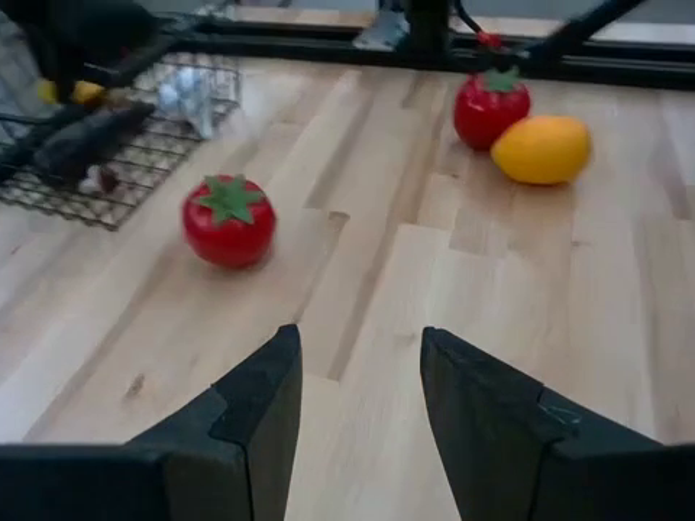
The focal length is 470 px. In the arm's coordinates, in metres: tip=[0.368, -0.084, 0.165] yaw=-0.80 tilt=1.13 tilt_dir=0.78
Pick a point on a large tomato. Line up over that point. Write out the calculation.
Large tomato: at (226, 210)
Where the gripper would land: below the picture
Error right in the picture ≈ -0.079 m
Error up in the picture ≈ 0.195 m
Picture right, in the arm's axes = (cos(yaw), sin(yaw)) = (cos(-0.80), sin(-0.80)) = (0.697, -0.717)
Picture up, in the arm's axes = (-sin(yaw), cos(yaw)) = (0.717, 0.697)
Move = error right * picture right + error up * picture up = -0.079 * (0.697, -0.717) + 0.195 * (0.717, 0.697) = (0.085, 0.193) m
New position = tip + move = (0.368, -0.084) + (0.085, 0.193) = (0.453, 0.109) m
Length of the move = sqrt(0.085^2 + 0.193^2) = 0.211 m
Lined up before the move (within 0.02 m)? 0.211 >= 0.02, so no
